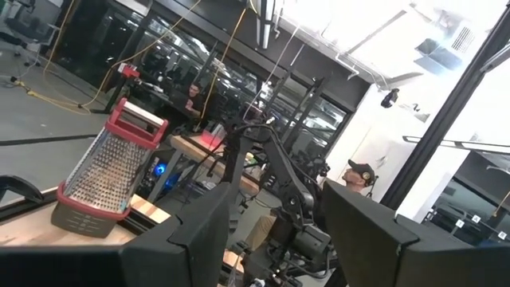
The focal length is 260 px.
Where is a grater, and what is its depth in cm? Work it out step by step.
Position in the image: (96, 191)
Edge pixels: (75, 232), (142, 109)
Apparent size = √((142 − 75)² + (232 − 109)²) = 140 px
True size ≈ 30.7 cm
Distance = focal length × true size / apparent size = 260 × 30.7 / 140 = 57.0 cm
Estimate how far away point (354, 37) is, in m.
3.814
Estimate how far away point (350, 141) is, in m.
4.470
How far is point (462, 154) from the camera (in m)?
3.928
